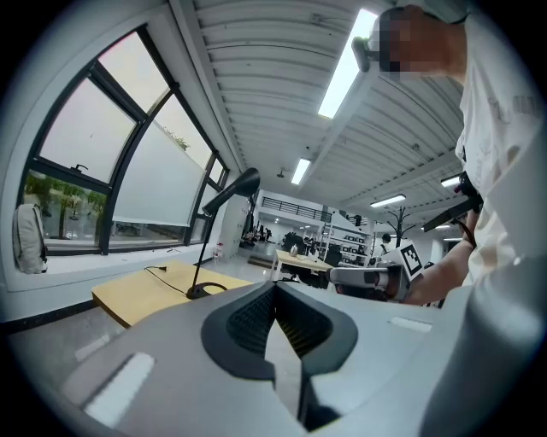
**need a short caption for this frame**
Fisheye view of a bright workspace

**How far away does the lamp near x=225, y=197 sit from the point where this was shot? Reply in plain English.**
Depth: 0.52 metres.

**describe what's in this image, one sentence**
A fisheye view shows a gripper in the foreground, a person in a light top on the right with their face blurred, and a room with large windows and wooden tables.

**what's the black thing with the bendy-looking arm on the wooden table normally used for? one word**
Lighting

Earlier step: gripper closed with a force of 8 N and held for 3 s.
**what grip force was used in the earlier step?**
The grip force was 8 N.

